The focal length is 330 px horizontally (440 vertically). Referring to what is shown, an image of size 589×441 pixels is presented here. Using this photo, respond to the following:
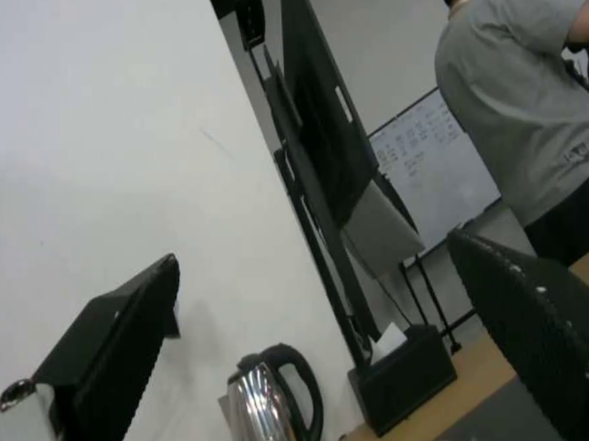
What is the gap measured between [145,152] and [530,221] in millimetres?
1309

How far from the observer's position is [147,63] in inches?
37.06

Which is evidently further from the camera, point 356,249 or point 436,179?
point 436,179

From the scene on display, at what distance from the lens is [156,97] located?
924mm

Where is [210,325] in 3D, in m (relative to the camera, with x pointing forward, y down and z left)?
(0.822, 0.203, 0.215)

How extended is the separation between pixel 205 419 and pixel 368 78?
110.82 inches

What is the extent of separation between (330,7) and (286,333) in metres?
2.997

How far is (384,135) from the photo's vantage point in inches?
111.62

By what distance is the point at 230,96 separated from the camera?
918 millimetres

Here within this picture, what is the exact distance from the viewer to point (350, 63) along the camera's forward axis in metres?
3.107

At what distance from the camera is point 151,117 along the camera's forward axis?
3.001 ft

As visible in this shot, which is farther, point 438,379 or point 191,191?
point 191,191

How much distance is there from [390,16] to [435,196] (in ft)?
4.606

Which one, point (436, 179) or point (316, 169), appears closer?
point (316, 169)

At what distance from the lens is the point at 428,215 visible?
9.004 feet

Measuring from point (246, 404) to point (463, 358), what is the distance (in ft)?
1.689

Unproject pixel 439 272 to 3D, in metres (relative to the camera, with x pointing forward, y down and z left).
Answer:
(2.949, 0.353, -1.302)

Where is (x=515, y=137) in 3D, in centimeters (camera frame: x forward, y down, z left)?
(115.0, -21.8, -77.2)

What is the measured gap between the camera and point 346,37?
3.145 metres

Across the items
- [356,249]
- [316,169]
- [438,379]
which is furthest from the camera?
[356,249]

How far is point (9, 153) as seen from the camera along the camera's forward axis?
2.966ft

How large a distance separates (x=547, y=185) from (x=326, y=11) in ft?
8.539

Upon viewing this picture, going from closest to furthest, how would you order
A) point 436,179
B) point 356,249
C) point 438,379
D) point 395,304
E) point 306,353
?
1. point 438,379
2. point 306,353
3. point 356,249
4. point 436,179
5. point 395,304
